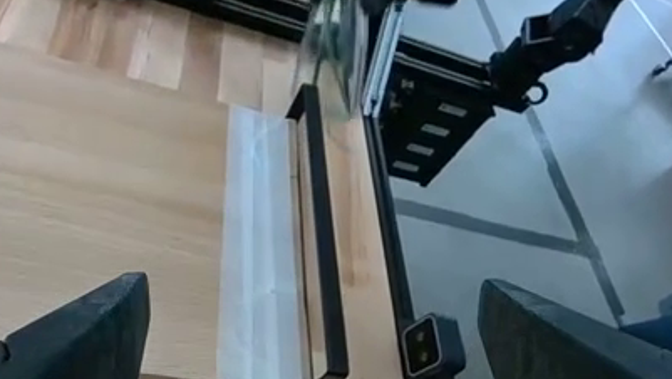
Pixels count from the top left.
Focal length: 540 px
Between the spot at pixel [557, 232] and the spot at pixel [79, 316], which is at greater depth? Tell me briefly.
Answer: The farther one is the spot at pixel [557, 232].
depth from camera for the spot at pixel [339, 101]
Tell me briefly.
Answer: Approximately 0.44 m.
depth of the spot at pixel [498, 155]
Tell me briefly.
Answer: I'd say 2.50 m.
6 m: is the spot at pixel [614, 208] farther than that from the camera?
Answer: No
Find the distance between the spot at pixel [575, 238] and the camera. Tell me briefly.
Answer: Depth: 2.35 m.
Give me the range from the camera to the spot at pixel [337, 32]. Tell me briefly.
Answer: Close to 0.42 m.
